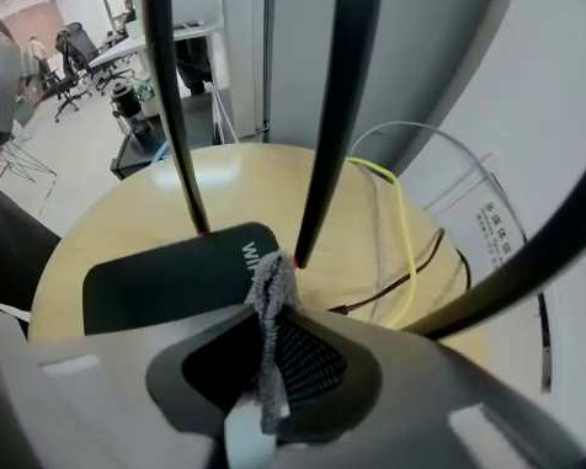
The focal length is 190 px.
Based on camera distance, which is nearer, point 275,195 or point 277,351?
point 277,351

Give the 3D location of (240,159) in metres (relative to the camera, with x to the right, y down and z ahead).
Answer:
(-0.067, -0.098, 0.223)

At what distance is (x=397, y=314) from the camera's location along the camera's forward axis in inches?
7.01

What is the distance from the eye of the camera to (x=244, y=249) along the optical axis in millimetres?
136

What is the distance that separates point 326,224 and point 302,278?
2.58 inches

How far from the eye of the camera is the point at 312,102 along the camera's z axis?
0.279 m

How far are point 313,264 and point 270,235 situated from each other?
64mm

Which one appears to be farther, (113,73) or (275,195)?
(113,73)

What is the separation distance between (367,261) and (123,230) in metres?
0.277

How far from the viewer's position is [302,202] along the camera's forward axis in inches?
8.34

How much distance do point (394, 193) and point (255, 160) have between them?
0.192 meters

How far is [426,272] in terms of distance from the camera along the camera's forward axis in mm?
202

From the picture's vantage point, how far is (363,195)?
9.00 inches

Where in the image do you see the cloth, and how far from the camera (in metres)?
(270, 291), 0.106 metres

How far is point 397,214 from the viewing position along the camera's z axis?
225 mm

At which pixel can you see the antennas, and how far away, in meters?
(171,64), 0.041 meters

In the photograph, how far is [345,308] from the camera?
0.156 meters

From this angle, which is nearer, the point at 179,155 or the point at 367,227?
the point at 179,155

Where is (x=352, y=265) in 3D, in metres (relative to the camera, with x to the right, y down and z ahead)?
(0.062, 0.032, 0.192)
